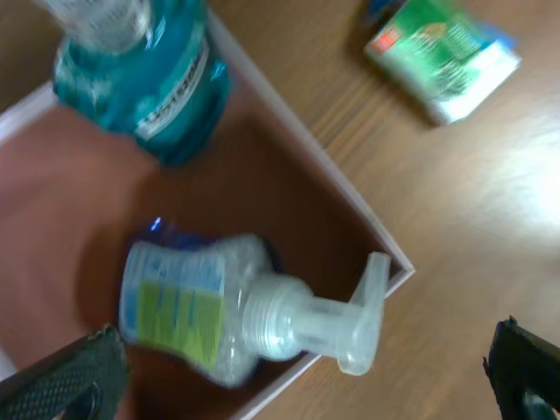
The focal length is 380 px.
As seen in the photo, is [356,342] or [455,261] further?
[455,261]

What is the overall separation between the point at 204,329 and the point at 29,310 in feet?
0.541

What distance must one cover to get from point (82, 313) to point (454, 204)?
28.9 cm

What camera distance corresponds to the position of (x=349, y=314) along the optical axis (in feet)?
0.573

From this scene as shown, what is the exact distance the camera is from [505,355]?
0.084 meters

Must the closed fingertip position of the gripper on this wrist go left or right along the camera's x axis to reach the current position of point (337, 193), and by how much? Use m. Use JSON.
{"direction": "right", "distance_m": 0.026}

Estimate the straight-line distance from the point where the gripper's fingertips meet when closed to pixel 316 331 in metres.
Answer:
0.084

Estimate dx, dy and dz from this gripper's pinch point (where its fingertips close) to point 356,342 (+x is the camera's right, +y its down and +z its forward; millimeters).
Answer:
(28, 26, 75)

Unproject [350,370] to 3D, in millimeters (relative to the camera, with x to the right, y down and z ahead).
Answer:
(32, 72, 167)

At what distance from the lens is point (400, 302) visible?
0.930ft

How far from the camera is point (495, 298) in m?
0.284

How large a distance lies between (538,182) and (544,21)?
0.136 m

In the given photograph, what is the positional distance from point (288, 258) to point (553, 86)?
25.9cm

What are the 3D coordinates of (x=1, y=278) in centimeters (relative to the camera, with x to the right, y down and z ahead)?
(-19.7, 4.9, 28.4)

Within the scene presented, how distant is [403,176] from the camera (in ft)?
0.947

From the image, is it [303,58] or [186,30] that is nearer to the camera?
[186,30]

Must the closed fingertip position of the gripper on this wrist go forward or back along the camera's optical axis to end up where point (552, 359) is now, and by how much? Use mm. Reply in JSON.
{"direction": "back", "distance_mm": 26}

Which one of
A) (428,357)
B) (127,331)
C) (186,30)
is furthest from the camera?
(428,357)

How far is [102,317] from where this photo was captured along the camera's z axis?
11.10 inches

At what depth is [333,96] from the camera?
29.2cm

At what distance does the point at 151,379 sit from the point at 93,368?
0.220 m

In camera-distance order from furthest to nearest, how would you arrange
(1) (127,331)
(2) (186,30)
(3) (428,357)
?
(3) (428,357) > (1) (127,331) > (2) (186,30)

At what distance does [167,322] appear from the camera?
0.689 ft

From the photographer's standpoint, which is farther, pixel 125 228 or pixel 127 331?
pixel 125 228

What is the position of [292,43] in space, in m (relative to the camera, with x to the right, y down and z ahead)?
(0.010, -0.129, 0.294)

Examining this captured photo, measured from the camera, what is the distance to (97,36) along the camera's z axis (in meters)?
0.123

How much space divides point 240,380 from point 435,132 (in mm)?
227
